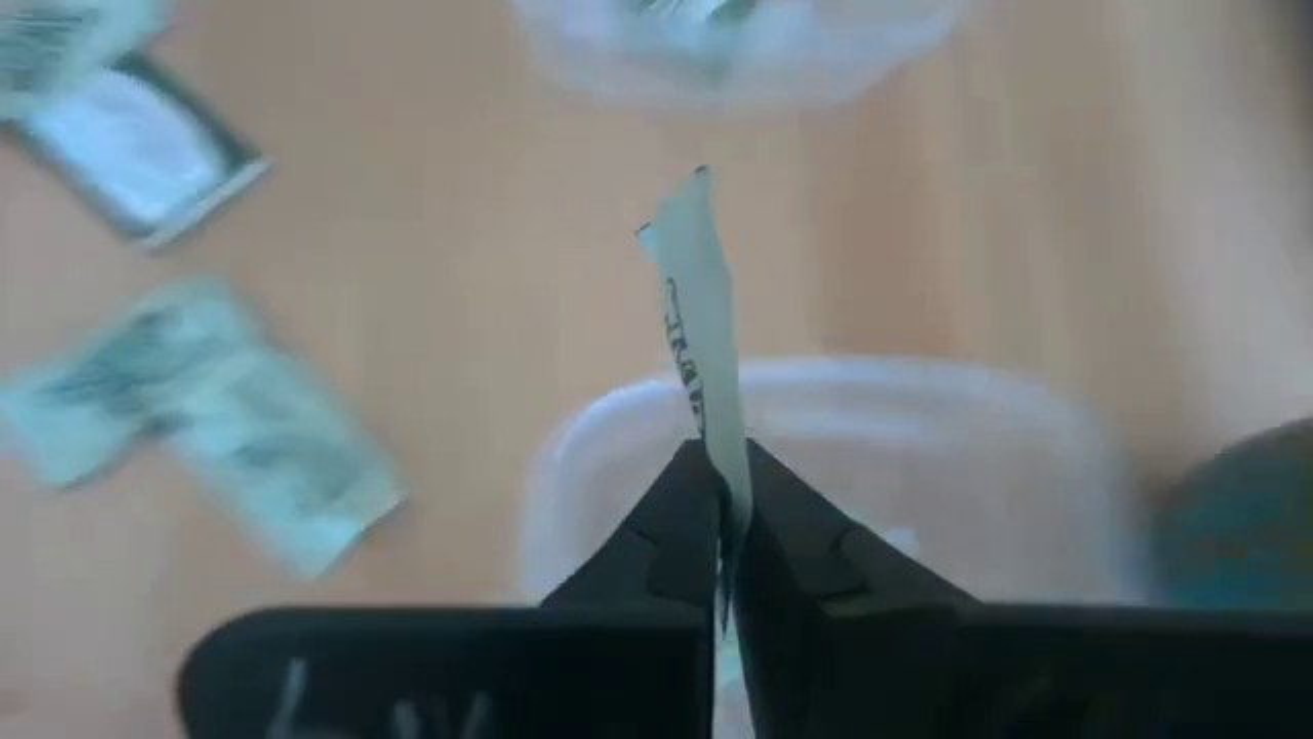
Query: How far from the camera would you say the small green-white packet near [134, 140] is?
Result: Roughly 190 millimetres from the viewpoint.
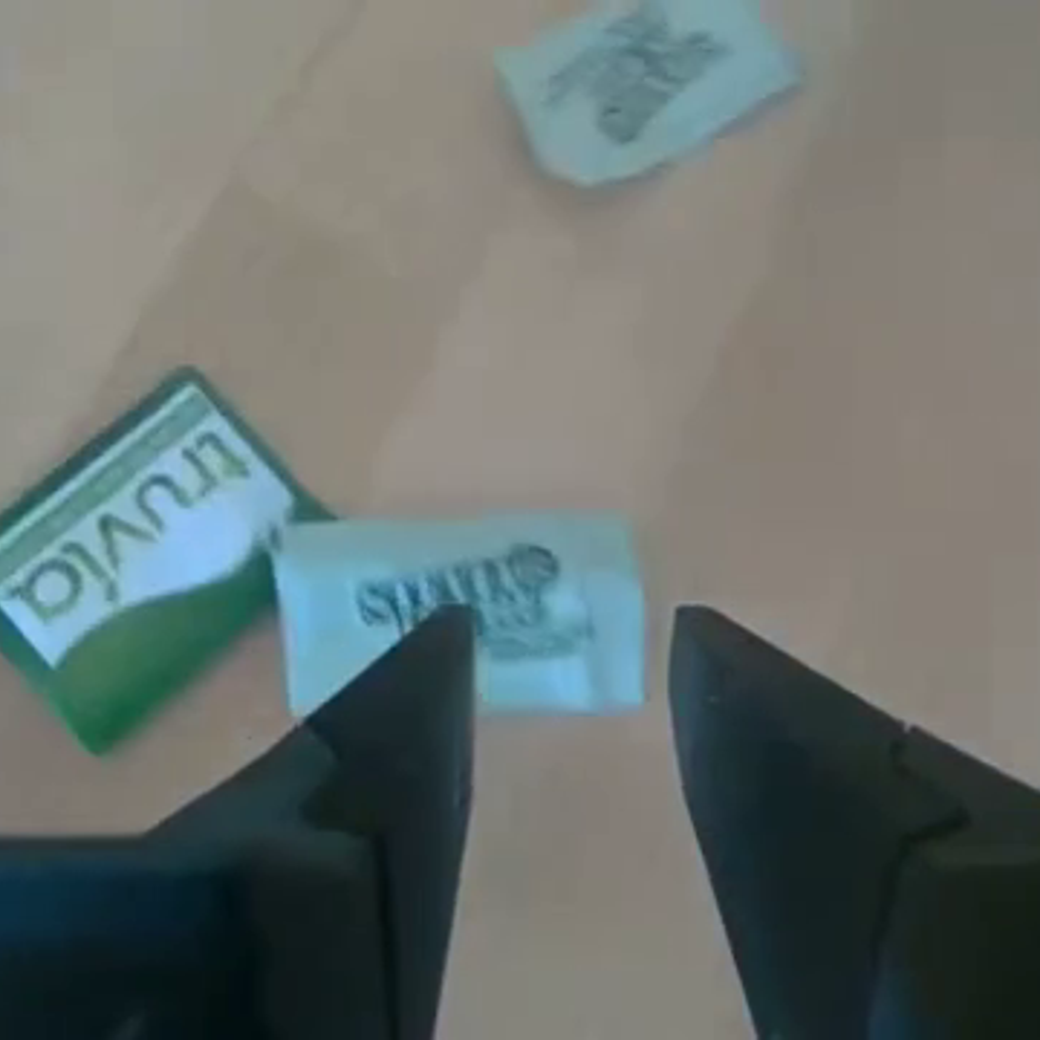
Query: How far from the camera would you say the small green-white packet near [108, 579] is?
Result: Roughly 151 millimetres from the viewpoint.
